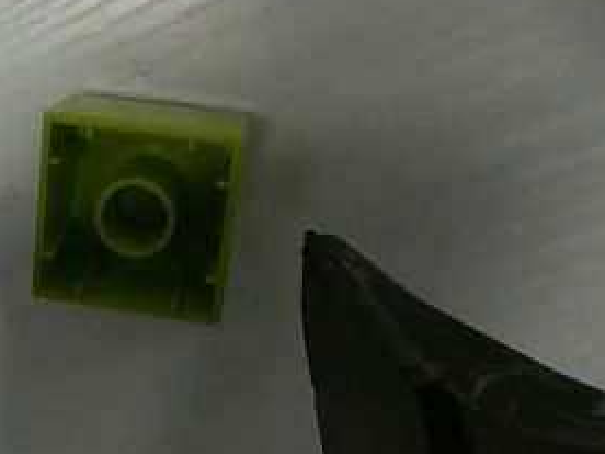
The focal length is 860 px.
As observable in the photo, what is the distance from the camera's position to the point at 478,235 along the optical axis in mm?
160

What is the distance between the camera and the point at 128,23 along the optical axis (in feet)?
0.485

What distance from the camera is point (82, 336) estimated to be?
0.547 feet

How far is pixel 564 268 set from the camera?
0.532 ft

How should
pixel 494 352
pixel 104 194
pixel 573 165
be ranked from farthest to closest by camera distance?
1. pixel 573 165
2. pixel 104 194
3. pixel 494 352

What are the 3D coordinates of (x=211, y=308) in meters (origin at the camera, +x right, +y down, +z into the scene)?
(-0.015, 0.013, 0.142)

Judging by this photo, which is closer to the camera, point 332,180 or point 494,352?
point 494,352

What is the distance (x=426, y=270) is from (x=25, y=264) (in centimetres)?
7.5

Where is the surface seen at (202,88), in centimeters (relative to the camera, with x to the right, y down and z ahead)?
(-1.8, -2.5, 15.2)

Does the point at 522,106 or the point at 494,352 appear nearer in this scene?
the point at 494,352

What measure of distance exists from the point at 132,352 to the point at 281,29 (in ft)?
0.224

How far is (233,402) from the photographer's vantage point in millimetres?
171

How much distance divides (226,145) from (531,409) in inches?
2.72

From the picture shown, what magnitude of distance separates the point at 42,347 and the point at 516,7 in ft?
0.352

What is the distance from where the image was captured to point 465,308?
0.165m

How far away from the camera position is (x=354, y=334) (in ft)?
0.368

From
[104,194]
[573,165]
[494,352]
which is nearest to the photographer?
[494,352]

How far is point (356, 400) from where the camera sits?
112mm

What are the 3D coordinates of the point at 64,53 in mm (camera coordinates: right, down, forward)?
(-43, -31, 149)

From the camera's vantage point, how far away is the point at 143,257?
14.3 centimetres

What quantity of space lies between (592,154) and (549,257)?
20 mm

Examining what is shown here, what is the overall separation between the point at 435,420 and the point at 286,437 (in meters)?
0.095
